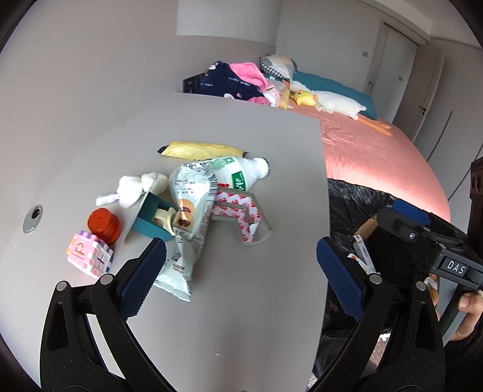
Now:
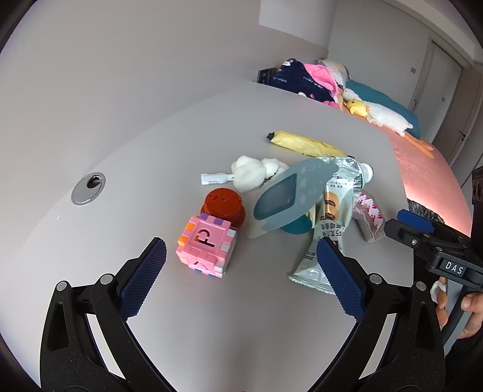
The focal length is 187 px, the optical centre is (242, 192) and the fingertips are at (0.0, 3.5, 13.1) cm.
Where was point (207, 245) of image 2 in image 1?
[81, 254]
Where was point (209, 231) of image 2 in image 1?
[83, 244]
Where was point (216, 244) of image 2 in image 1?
[86, 253]
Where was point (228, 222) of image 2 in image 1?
[94, 236]
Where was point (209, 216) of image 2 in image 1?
[84, 232]
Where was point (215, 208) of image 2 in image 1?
[93, 225]
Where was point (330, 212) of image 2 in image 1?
[186, 219]
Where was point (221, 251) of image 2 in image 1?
[87, 258]
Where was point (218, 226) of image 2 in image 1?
[88, 240]
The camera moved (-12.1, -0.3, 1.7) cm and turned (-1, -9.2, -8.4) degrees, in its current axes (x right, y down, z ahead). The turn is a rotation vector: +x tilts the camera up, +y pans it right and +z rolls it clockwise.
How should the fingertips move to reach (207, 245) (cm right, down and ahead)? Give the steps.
Same point in image 1: (81, 254)
Lens distortion: too large to triangulate
Depth by eye ~ 13.7 cm
Right of the camera ~ -2.7 cm
Down from the camera ~ 4.0 cm
Offset = (right, down, depth) - fingertips = (-2.7, 4.0, 13.7) - (0.0, 3.5, 13.1) = (-2.7, 0.5, 0.6) cm
Is that point where the fingertips would close? maybe
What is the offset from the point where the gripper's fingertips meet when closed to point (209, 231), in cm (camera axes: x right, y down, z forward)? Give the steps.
Same point in image 1: (83, 244)
Lens distortion: too large to triangulate
Depth by eye ~ 14.4 cm
Right of the camera = (x - centre x) * depth / focal length = (209 - 242) * 14.4 / 187 = -2.5 cm
Down from the camera = (y - centre y) * depth / focal length = (231 - 192) * 14.4 / 187 = 3.0 cm
Offset = (right, down, depth) - fingertips = (-2.5, 3.0, 14.4) - (0.0, 3.5, 13.1) = (-2.5, -0.5, 1.3) cm
Is that point where the fingertips would close? maybe
